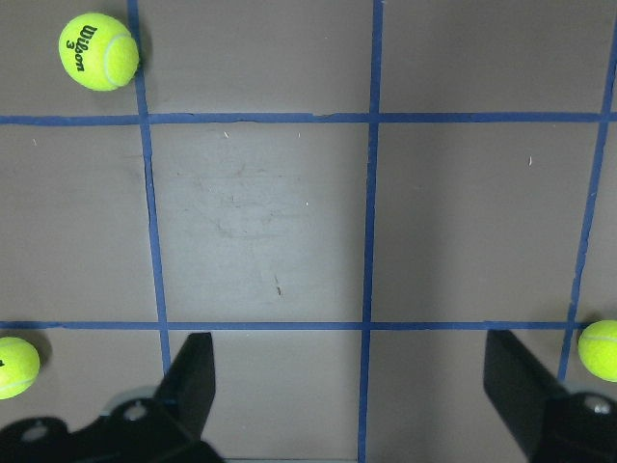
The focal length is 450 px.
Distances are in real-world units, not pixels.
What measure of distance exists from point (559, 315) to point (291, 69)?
0.407 metres

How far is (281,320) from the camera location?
0.523 metres

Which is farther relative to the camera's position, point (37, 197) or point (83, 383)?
point (83, 383)

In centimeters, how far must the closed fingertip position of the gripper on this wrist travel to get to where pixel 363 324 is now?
37.5

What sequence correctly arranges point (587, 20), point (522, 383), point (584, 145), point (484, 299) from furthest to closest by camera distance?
1. point (484, 299)
2. point (584, 145)
3. point (587, 20)
4. point (522, 383)

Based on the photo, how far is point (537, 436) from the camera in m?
0.095

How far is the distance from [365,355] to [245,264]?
7.05 inches

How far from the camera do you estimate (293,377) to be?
0.543 meters

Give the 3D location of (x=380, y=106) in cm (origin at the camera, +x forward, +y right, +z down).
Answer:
(46.0, 6.5, -12.6)

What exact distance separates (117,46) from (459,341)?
0.473m

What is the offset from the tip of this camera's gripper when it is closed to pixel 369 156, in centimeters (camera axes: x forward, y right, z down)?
(31.4, 4.4, -11.5)

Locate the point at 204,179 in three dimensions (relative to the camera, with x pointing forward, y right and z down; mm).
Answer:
(480, -119, -53)

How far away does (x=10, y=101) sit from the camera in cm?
45.8

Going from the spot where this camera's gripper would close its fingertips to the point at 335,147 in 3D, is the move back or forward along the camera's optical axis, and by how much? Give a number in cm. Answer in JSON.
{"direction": "forward", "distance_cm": 31.2}

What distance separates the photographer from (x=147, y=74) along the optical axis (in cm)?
45.2

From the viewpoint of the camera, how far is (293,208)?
0.488m

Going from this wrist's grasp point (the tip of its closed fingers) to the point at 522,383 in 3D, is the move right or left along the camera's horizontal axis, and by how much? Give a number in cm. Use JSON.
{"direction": "right", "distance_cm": 4.2}

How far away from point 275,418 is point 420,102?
407mm

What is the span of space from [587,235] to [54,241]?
1.931 ft

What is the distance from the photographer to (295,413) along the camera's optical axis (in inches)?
21.90

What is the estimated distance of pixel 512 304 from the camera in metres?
0.517

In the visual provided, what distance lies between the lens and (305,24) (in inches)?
17.30

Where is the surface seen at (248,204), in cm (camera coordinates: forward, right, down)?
(48.7, -7.4, -2.8)

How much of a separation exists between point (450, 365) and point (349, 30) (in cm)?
39.1

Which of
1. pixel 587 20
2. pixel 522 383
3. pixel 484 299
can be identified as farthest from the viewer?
pixel 484 299

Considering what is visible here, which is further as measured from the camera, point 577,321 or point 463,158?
point 577,321
